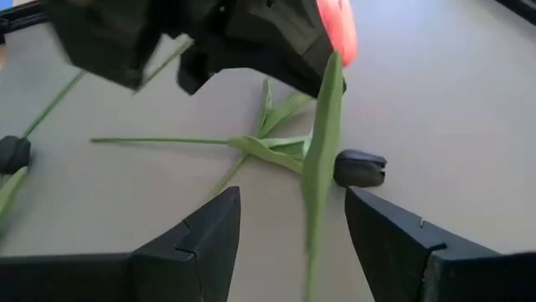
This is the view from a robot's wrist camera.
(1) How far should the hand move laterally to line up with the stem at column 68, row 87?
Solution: left by 12.1 in
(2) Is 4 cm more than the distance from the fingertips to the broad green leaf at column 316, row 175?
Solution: yes
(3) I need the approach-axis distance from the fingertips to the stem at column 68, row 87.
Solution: about 11.7 in
